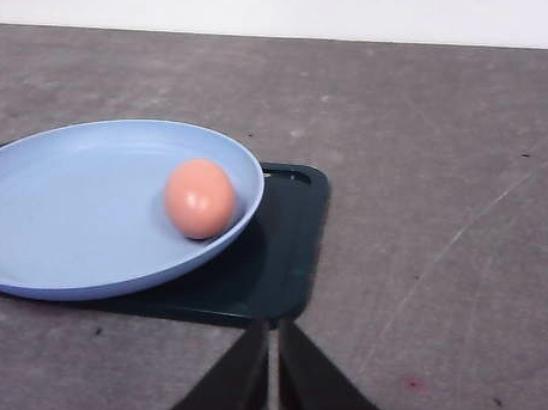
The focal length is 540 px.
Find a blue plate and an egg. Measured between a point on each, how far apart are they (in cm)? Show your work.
Blue plate: pixel (58, 216), depth: about 36.0 cm
Egg: pixel (198, 194), depth: about 31.7 cm
Gap in the image plane: about 9.9 cm
Depth gap = 36.0 - 31.7 = 4.3 cm
Distance = sqrt(gap in the image plane^2 + depth gap^2) = sqrt(9.9^2 + 4.3^2) = 10.8 cm
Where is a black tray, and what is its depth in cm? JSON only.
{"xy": [259, 280], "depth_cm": 31.2}
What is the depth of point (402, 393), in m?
0.252
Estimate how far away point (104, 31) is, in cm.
75.4
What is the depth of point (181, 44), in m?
0.704
